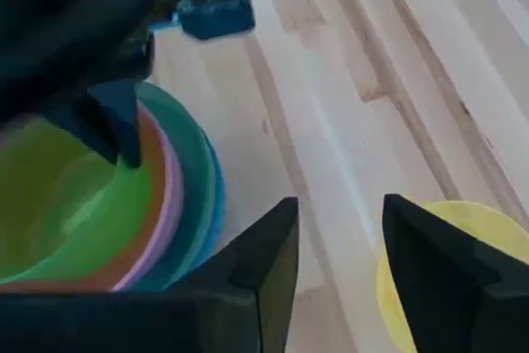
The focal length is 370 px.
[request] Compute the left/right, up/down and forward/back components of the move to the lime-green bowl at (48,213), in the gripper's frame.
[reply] left 191 mm, down 69 mm, forward 119 mm
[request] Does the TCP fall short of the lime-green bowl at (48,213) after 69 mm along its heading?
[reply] yes
